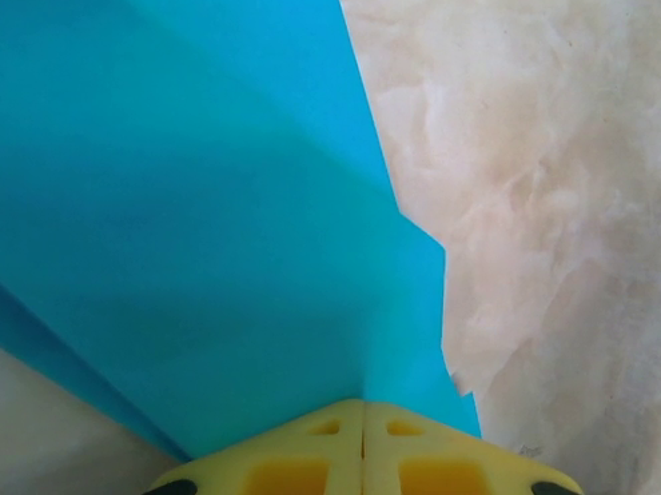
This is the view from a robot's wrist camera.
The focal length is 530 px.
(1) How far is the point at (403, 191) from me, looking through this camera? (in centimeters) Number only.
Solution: 9.7
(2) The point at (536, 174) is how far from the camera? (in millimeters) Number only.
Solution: 122
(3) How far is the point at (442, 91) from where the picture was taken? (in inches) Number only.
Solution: 3.9
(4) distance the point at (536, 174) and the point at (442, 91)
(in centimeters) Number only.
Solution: 3.7
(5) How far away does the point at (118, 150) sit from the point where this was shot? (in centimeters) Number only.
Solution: 6.4
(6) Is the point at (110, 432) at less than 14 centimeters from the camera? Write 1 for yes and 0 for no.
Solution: 1
